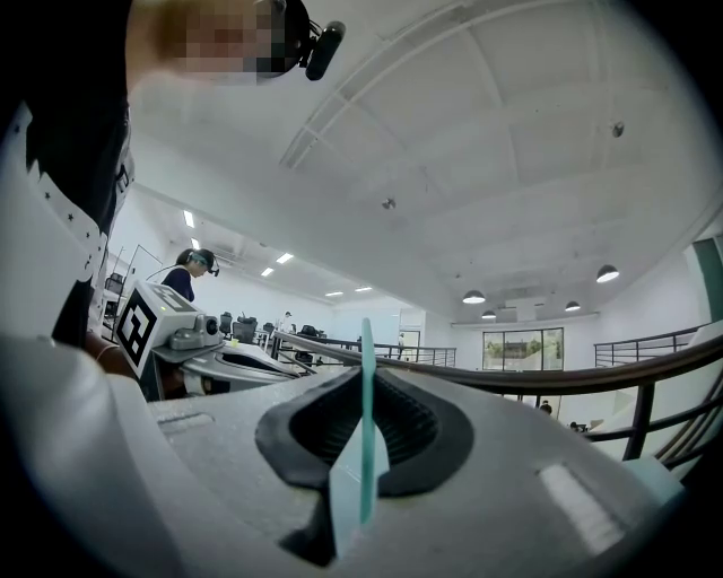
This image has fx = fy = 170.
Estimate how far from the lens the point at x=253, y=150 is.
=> It's about 203 cm away.
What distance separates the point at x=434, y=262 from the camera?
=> Maybe 512 cm.
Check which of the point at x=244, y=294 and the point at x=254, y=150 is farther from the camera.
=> The point at x=244, y=294 is further away.
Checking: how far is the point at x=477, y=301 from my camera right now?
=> I'd say 370 cm.
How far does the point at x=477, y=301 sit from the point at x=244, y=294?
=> Approximately 771 cm.
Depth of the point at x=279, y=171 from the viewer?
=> Approximately 235 cm.
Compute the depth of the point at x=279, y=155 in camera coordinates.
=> Depth: 221 cm.
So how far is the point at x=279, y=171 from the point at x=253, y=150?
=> I get 55 cm.
